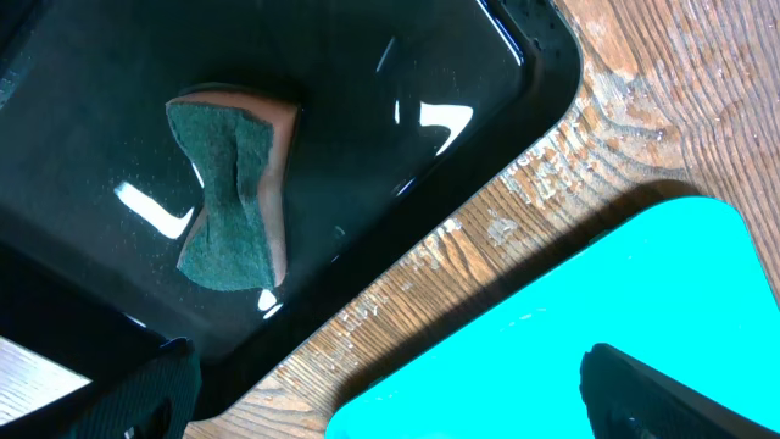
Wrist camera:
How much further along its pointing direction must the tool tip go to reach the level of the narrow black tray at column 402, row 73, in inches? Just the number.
5.0
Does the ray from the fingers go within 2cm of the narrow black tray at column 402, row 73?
No.
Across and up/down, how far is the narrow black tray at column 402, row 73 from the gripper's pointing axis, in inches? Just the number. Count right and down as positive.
0.2, -2.1
